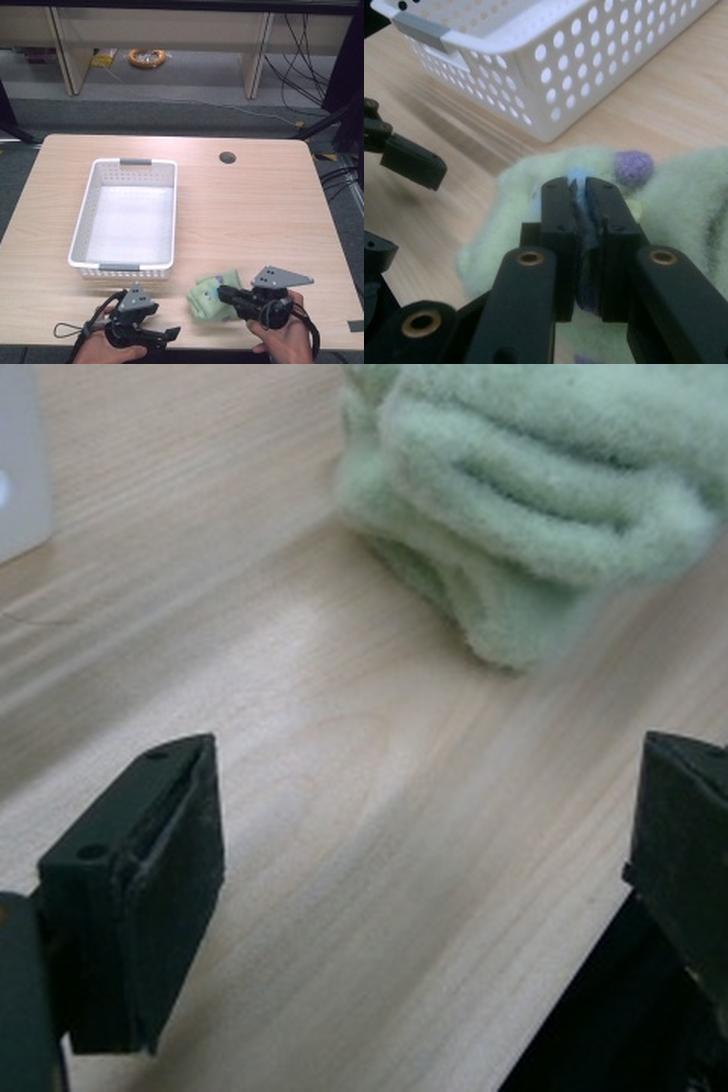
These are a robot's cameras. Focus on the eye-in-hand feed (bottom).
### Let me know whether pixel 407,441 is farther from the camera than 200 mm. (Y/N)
N

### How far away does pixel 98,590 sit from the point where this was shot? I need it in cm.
13.7 cm

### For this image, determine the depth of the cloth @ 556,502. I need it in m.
0.119 m

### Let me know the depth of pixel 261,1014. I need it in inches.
4.2 in

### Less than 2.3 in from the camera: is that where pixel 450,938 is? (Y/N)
N

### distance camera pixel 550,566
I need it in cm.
12.4 cm

